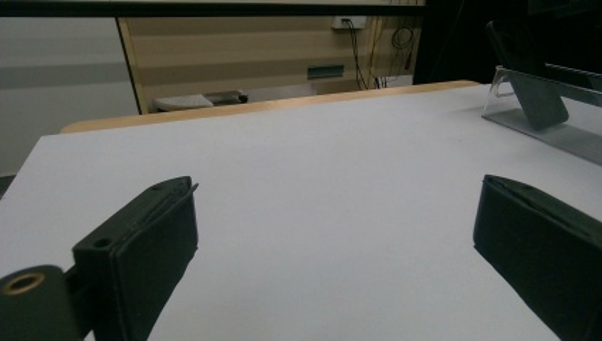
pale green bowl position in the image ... no pale green bowl in this image
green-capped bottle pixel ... not in view
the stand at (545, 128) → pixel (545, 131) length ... 4 mm
